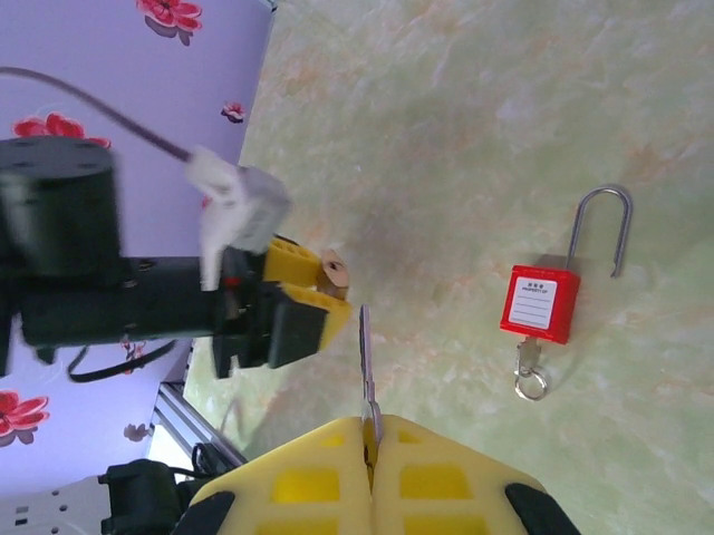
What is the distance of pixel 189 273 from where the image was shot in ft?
0.921

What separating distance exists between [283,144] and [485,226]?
0.358 meters

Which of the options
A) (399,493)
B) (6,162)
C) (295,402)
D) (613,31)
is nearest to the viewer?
(399,493)

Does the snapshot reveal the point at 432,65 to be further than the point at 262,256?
Yes

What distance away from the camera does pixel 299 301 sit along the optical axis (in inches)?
11.15

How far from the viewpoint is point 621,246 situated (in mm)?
263

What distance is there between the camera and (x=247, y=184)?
0.250 metres

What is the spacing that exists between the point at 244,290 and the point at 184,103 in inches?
22.84

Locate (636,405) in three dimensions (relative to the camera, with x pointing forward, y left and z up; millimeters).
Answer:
(243, -156, -77)

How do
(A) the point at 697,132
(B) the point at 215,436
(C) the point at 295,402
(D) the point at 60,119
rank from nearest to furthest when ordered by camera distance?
(A) the point at 697,132
(C) the point at 295,402
(B) the point at 215,436
(D) the point at 60,119

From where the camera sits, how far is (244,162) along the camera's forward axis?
678mm

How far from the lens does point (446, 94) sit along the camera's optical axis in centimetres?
39.5

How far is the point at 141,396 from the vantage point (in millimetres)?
737

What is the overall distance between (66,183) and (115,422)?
2.104ft

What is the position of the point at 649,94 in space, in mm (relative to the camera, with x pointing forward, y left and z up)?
(269, -181, 109)

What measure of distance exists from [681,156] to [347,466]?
27.9 cm

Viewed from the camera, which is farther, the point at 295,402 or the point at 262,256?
the point at 295,402

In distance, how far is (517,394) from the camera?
294 mm

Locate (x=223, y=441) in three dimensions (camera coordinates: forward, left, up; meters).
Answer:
(0.564, 0.178, -0.227)

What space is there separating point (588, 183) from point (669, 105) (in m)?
0.061

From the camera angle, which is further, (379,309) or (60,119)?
(60,119)

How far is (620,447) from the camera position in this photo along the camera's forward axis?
24.4cm

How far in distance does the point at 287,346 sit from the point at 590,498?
0.670ft
